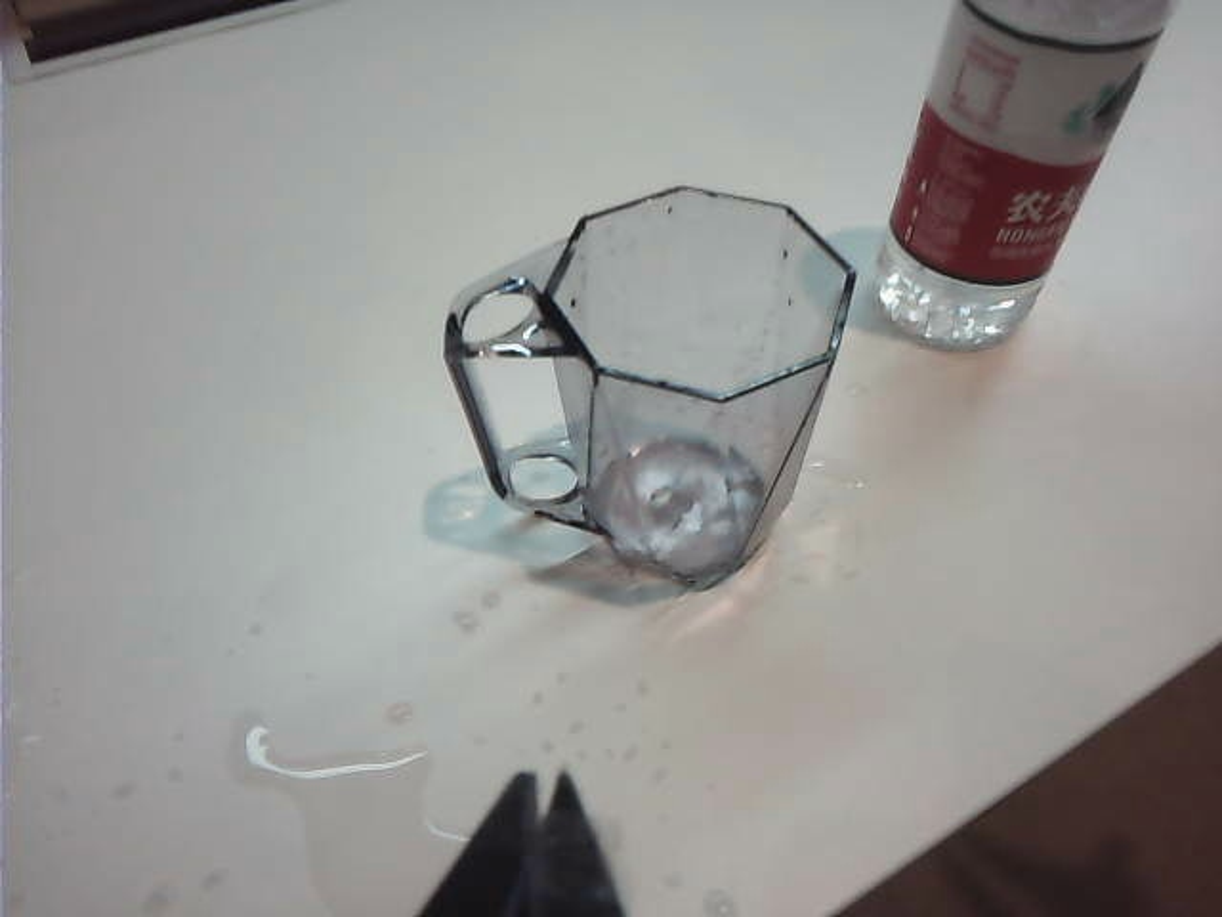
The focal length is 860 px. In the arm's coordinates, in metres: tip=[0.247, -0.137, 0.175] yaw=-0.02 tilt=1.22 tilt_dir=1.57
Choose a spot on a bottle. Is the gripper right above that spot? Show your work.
Bottle: at (1012, 172)
Spot straight below the gripper: below the picture
Offset right in the picture ≈ 0.132 m
Offset up in the picture ≈ 0.233 m
Picture right, in the arm's axes = (cos(yaw), sin(yaw)) = (cos(-0.02), sin(-0.02)) = (1.000, -0.020)
Picture up, in the arm's axes = (-sin(yaw), cos(yaw)) = (0.020, 1.000)
Move = offset right × picture right + offset up × picture up = 0.132 × (1.000, -0.020) + 0.233 × (0.020, 1.000) = (0.137, 0.230) m
Goal = tip + move = (0.247, -0.137) + (0.137, 0.230) = (0.384, 0.093) m
Length of the move = √(0.137² + 0.230²) = 0.268 m
Lined up (within 0.02 m)? 0.268 ≥ 0.02, so no
